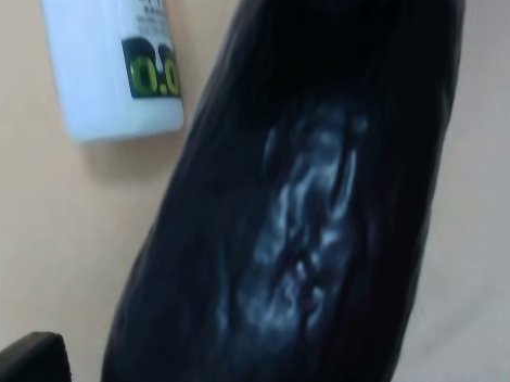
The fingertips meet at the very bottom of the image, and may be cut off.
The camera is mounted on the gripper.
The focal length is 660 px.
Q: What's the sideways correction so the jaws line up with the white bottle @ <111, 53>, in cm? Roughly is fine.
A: The off-center distance of the white bottle @ <111, 53> from the gripper centerline is 9 cm to the left.
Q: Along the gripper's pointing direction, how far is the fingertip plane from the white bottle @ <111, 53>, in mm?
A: Moving straight along its axis, the tool tip reaches the level of the white bottle @ <111, 53> after 192 mm.
